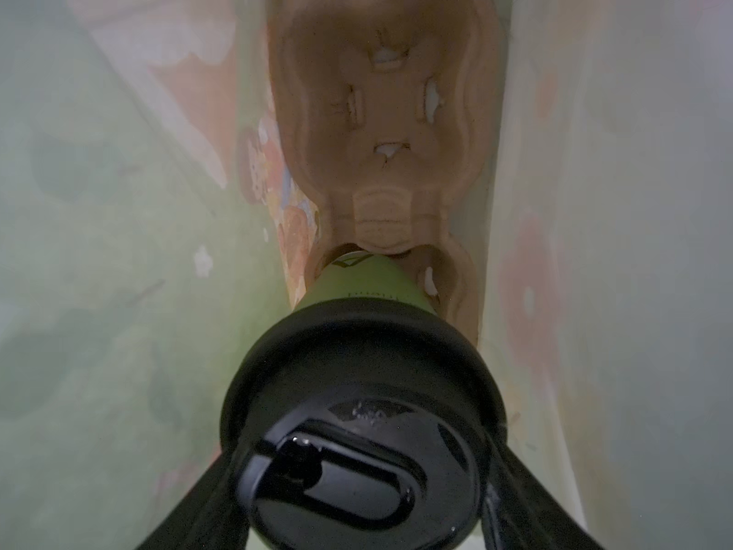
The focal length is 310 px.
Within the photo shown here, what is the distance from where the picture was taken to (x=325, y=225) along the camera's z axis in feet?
0.481

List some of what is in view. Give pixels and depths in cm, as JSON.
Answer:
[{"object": "cardboard cup tray", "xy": [384, 119], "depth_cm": 14.6}]

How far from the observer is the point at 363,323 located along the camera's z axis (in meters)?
0.079

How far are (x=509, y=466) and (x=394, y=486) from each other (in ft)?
0.088

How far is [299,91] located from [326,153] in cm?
2.7

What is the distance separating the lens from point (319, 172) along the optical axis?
0.142m

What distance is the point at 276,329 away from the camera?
0.081m

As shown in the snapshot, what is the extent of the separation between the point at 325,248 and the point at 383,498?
9.9 centimetres

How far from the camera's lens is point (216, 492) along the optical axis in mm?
67

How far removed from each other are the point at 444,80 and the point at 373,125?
36 mm

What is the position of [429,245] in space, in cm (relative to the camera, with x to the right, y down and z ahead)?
(3.2, -1.4, 15.3)

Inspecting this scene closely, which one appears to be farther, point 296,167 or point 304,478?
point 296,167

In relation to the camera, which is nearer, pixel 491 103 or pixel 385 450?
pixel 385 450

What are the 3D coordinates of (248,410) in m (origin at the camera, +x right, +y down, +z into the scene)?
(-0.032, 0.034, 0.084)

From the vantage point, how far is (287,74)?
134 millimetres

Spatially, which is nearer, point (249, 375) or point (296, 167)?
point (249, 375)

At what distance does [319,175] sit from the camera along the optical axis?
0.466ft

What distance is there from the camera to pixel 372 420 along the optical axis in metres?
0.071
